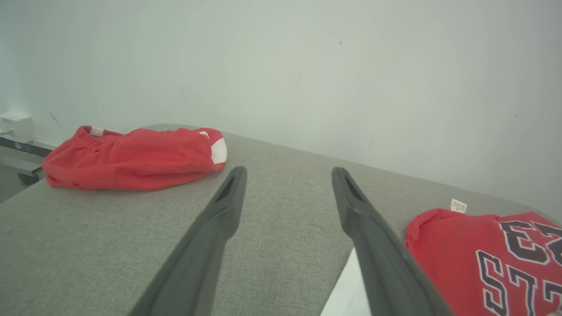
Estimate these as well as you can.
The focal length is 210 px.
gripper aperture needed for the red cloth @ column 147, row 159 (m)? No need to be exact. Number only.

0.07

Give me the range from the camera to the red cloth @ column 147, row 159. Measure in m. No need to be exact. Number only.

0.26

